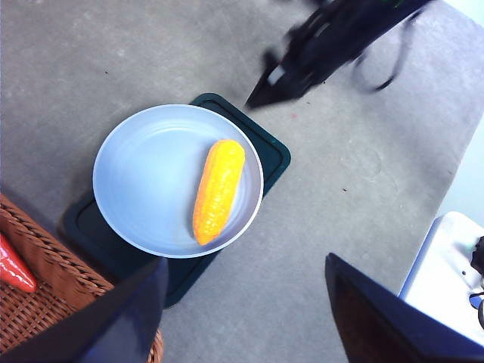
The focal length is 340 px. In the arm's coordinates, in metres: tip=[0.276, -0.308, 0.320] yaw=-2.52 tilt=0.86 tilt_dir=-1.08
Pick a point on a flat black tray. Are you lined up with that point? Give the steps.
Flat black tray: pixel (268, 144)
Going straight down, the gripper lands at: (210, 334)
Offset right in the image ~ 0.071 m
Offset up in the image ~ 0.250 m
Image right, in the arm's axes = (cos(yaw), sin(yaw)) = (cos(-2.52), sin(-2.52)) = (-0.813, -0.582)
Image up, in the arm's axes = (-sin(yaw), cos(yaw)) = (0.582, -0.813)
Move = offset right * image right + offset up * image up = 0.071 * (-0.813, -0.582) + 0.250 * (0.582, -0.813) = (0.088, -0.245) m
Target = tip + move = (0.276, -0.308) + (0.088, -0.245) = (0.364, -0.553) m
Distance to move = sqrt(0.088**2 + (-0.245)**2) = 0.260 m
Lined up (within 0.02 m)? 0.260 >= 0.02, so no
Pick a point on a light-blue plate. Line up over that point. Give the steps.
Light-blue plate: pixel (144, 174)
Going straight down, the gripper lands at: (210, 334)
Offset right in the image ~ -0.095 m
Offset up in the image ~ 0.187 m
Image right, in the arm's axes = (cos(yaw), sin(yaw)) = (cos(-2.52), sin(-2.52)) = (-0.813, -0.582)
Image up, in the arm's axes = (-sin(yaw), cos(yaw)) = (0.582, -0.813)
Move = offset right * image right + offset up * image up = -0.095 * (-0.813, -0.582) + 0.187 * (0.582, -0.813) = (0.186, -0.097) m
Target = tip + move = (0.276, -0.308) + (0.186, -0.097) = (0.462, -0.405) m
Distance to move = sqrt(0.186**2 + (-0.097)**2) = 0.210 m
Already lined up (within 0.02 m)? 0.210 >= 0.02, so no
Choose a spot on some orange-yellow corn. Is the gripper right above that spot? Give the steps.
Orange-yellow corn: pixel (218, 190)
Going straight down, the gripper lands at: (210, 334)
Offset right in the image ~ -0.001 m
Offset up in the image ~ 0.155 m
Image right, in the arm's axes = (cos(yaw), sin(yaw)) = (cos(-2.52), sin(-2.52)) = (-0.813, -0.582)
Image up, in the arm's axes = (-sin(yaw), cos(yaw)) = (0.582, -0.813)
Move = offset right * image right + offset up * image up = -0.001 * (-0.813, -0.582) + 0.155 * (0.582, -0.813) = (0.091, -0.125) m
Target = tip + move = (0.276, -0.308) + (0.091, -0.125) = (0.367, -0.433) m
Distance to move = sqrt(0.091**2 + (-0.125)**2) = 0.155 m
Lined up (within 0.02 m)? 0.155 >= 0.02, so no
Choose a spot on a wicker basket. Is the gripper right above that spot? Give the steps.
Wicker basket: pixel (38, 303)
Going straight down, the gripper lands at: (210, 334)
Offset right in the image ~ -0.179 m
Offset up in the image ~ 0.026 m
Image right, in the arm's axes = (cos(yaw), sin(yaw)) = (cos(-2.52), sin(-2.52)) = (-0.813, -0.582)
Image up, in the arm's axes = (-sin(yaw), cos(yaw)) = (0.582, -0.813)
Move = offset right * image right + offset up * image up = -0.179 * (-0.813, -0.582) + 0.026 * (0.582, -0.813) = (0.161, 0.083) m
Target = tip + move = (0.276, -0.308) + (0.161, 0.083) = (0.437, -0.225) m
Distance to move = sqrt(0.161**2 + 0.083**2) = 0.181 m
Lined up (within 0.02 m)? 0.181 >= 0.02, so no
